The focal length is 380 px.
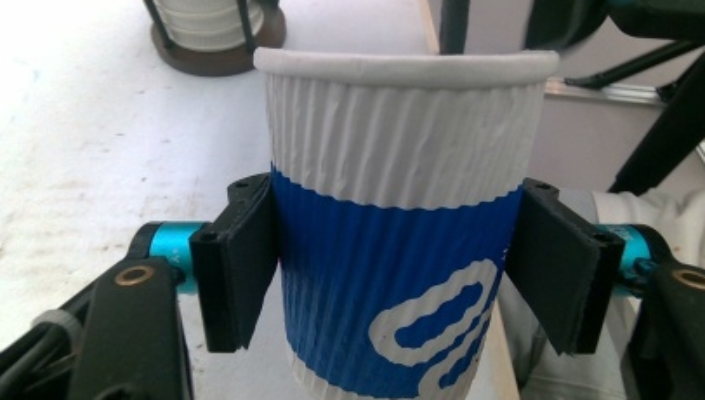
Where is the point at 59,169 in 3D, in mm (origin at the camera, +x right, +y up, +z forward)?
(-185, 19, 238)

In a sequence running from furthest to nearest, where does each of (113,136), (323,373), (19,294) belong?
(113,136) > (19,294) > (323,373)

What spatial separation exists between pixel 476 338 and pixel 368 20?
32.3 centimetres

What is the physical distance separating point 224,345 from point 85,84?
29.1cm

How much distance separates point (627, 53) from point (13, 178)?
5.627 feet

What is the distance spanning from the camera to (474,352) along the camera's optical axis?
94mm

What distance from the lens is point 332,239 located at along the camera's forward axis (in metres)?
0.08

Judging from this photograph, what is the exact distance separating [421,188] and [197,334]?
0.541 feet

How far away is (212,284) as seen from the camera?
73mm

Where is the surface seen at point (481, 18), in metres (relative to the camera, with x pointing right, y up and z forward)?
(0.475, 0.666, 1.367)

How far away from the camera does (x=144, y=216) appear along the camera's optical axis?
0.22 meters

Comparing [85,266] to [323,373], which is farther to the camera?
[85,266]

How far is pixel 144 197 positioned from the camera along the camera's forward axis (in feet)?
0.75

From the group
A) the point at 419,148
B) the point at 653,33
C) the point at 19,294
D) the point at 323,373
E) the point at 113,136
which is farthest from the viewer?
the point at 653,33

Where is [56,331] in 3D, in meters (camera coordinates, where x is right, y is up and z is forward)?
(-0.049, -0.022, 0.062)

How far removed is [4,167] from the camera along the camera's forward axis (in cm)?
23.6

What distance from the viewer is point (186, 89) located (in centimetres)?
28.1

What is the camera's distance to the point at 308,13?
34.3 centimetres

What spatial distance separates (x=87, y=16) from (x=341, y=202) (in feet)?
1.24

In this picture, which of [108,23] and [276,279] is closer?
[276,279]

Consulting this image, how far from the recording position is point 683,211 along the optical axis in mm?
302

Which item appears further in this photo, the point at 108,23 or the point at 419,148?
the point at 108,23
